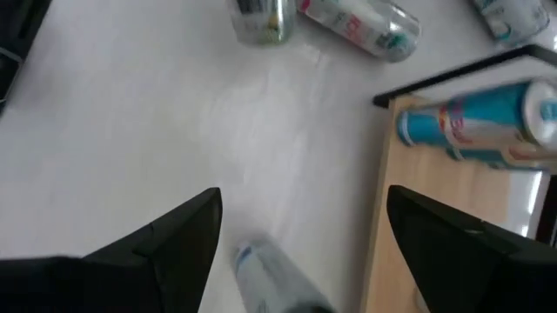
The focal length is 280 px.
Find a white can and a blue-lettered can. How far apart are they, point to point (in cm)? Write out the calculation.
White can: at (277, 290), depth ≈ 20.1 cm
Blue-lettered can: at (499, 116), depth ≈ 21.3 cm
Gap across the image ≈ 21.1 cm
Depth gap = 21.3 - 20.1 = 1.2 cm
Total distance = sqrt(gap across the image^2 + depth gap^2) = sqrt(21.1^2 + 1.2^2) = 21.1 cm
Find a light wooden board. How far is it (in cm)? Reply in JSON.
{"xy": [463, 183], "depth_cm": 35.4}
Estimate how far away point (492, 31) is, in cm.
41.2
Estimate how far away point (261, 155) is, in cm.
32.8
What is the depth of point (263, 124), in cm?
32.8
